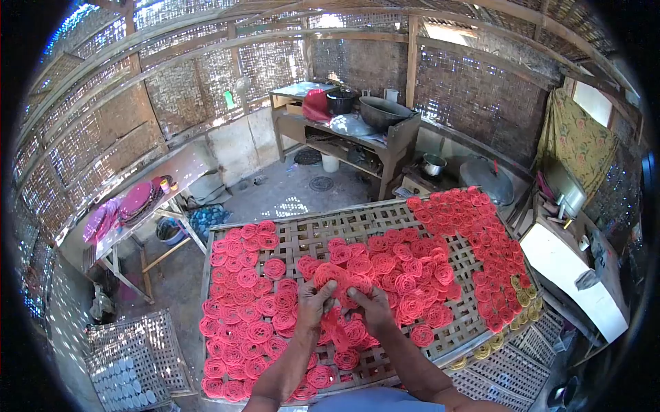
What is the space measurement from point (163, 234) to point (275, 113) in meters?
1.67

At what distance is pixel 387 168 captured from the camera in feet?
4.84

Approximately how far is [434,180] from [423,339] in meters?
1.22

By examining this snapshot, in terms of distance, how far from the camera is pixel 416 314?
0.46m

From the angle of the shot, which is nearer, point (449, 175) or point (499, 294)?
point (499, 294)

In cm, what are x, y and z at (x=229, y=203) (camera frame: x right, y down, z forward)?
(-105.3, -0.1, 201.6)

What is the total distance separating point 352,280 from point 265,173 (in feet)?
7.15

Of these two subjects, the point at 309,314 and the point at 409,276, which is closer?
the point at 309,314

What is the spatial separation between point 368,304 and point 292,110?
1937mm

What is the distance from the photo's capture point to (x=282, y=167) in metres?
2.38

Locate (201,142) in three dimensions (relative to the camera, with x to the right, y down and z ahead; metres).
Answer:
(-1.210, -0.561, 1.638)

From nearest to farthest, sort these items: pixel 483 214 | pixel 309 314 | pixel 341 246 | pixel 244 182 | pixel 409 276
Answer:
pixel 309 314, pixel 409 276, pixel 341 246, pixel 483 214, pixel 244 182

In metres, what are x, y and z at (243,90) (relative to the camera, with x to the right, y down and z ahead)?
(-0.885, -1.133, 1.765)

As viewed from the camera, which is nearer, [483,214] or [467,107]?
[483,214]

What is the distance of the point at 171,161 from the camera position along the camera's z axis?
1.44 meters

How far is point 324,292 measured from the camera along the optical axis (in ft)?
1.18

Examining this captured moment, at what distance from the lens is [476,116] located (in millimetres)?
1248

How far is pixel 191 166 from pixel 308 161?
1.38 meters

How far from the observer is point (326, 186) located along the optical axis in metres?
2.15

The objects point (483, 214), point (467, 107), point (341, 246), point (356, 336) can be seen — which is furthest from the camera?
point (467, 107)

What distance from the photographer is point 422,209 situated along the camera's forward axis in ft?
2.42

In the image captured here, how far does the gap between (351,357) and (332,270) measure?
25.6 cm

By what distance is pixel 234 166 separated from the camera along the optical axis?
2081 mm
